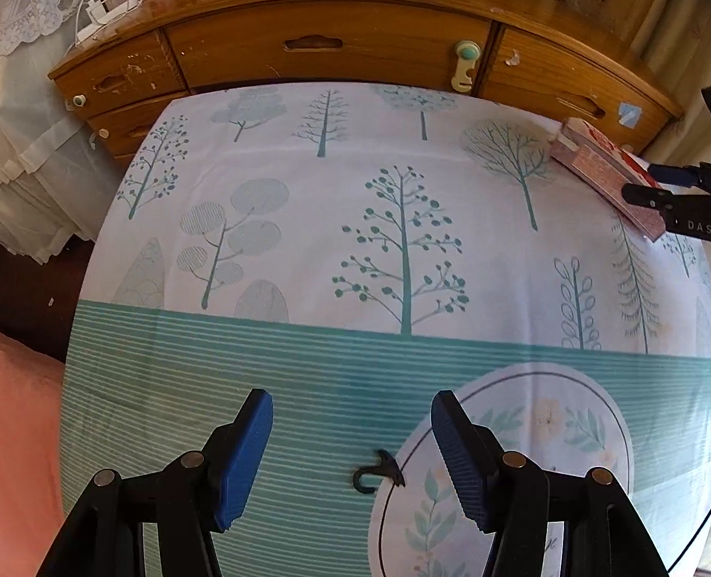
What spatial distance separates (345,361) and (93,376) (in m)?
0.190

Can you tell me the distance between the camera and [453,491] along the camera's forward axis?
0.150 m

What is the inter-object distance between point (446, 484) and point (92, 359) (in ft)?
0.848

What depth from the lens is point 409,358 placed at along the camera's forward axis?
0.179 metres

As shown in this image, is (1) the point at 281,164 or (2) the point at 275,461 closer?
(2) the point at 275,461

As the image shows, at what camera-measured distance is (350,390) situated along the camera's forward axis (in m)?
0.172

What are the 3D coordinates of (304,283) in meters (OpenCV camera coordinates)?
(-0.031, -0.004, 0.196)

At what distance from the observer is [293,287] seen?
7.67 inches

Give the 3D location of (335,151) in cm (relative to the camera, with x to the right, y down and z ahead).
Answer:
(-1.5, -10.7, 23.6)

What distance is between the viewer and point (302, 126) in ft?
0.814

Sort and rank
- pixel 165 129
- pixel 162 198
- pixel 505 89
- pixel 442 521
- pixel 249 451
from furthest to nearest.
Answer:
pixel 505 89
pixel 165 129
pixel 162 198
pixel 442 521
pixel 249 451

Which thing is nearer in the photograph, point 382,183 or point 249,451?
point 249,451

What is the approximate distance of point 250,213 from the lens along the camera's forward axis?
216 mm

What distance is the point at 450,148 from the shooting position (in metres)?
0.239

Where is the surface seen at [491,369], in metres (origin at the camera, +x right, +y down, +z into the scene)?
(0.081, 0.047, 0.176)

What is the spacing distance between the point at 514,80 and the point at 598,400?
0.434 metres

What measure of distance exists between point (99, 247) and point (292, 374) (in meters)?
0.208

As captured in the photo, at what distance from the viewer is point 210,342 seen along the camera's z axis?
7.18 inches

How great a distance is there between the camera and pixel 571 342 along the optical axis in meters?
0.180

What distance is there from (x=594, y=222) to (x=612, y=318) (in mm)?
86

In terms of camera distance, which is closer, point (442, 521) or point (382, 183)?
point (442, 521)

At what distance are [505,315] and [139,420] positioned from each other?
248 millimetres

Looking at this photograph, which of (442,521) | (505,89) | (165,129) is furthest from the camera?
(505,89)
